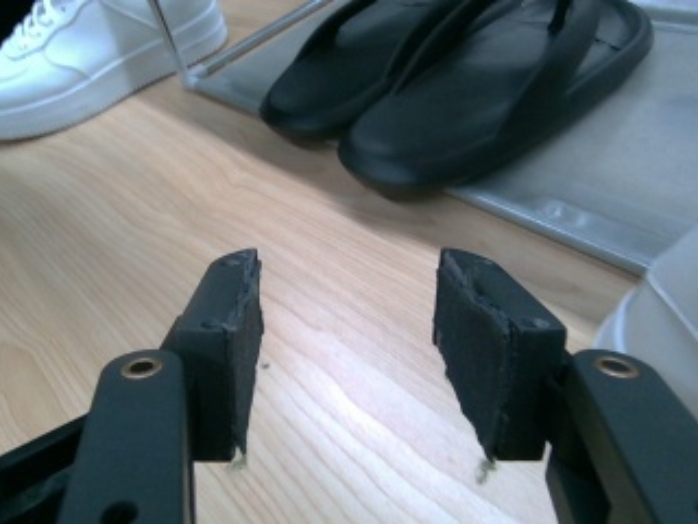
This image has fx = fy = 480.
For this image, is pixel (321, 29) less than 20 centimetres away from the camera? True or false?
false
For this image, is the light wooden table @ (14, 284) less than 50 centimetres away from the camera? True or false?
true
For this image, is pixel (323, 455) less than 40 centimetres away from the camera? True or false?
true
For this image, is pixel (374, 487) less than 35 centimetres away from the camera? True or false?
true
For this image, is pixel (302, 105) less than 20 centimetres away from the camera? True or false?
false
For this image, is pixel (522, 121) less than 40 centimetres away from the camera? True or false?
true
